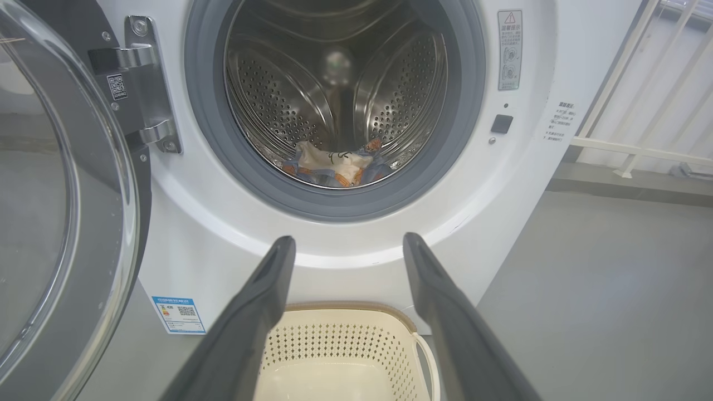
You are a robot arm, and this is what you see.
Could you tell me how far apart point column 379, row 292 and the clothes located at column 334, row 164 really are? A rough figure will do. Close to 24 cm.
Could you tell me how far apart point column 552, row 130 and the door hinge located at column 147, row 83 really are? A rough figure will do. Close to 43 cm.
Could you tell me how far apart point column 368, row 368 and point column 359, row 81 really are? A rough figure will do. Close to 58 cm.
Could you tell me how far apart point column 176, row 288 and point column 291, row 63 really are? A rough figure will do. Close to 47 cm.
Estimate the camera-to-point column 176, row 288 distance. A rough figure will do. It's about 41 cm away.
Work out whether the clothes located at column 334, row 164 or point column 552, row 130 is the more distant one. The clothes located at column 334, row 164 is further away.
